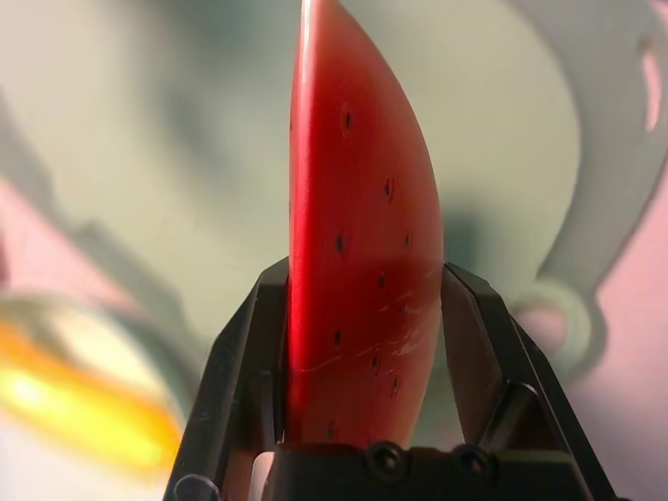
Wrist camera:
**Question:** Please compute the straight-line distance between the spot at pixel (23, 264) and the spot at pixel (476, 358).
A. 11.2 cm B. 42.4 cm C. 27.2 cm D. 17.4 cm
**Answer:** C

**Question:** Check whether the spot at pixel (23, 264) lies at a greater depth than the spot at pixel (247, 356).
A. No B. Yes
**Answer:** B

**Question:** How far off is the spot at pixel (616, 200) from whoever took this picture?
A. 20.3 cm B. 13.5 cm
**Answer:** B

**Question:** How far is it from the spot at pixel (450, 106) over to the spot at pixel (247, 356)?
A. 21.5 cm B. 11.9 cm C. 6.6 cm D. 38.8 cm
**Answer:** B

**Question:** What distance separates the spot at pixel (273, 62) from the camera?
A. 30.7 cm B. 17.8 cm
**Answer:** B

